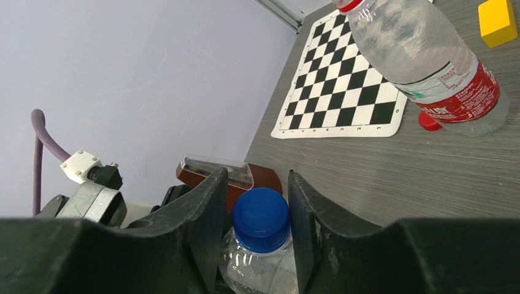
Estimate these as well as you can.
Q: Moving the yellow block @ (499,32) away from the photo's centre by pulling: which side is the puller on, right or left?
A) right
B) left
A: A
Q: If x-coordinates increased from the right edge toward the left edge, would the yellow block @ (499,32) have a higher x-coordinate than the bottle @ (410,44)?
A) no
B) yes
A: A
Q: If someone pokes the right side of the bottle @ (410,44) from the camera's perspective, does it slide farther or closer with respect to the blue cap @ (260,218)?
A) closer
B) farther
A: A
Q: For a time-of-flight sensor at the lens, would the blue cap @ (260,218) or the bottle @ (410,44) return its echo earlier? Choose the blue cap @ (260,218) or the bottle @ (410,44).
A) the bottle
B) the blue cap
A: B
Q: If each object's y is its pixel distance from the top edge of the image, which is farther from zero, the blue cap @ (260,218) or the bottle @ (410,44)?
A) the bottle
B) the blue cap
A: B
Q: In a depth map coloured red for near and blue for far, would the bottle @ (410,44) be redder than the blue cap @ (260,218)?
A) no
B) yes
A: A
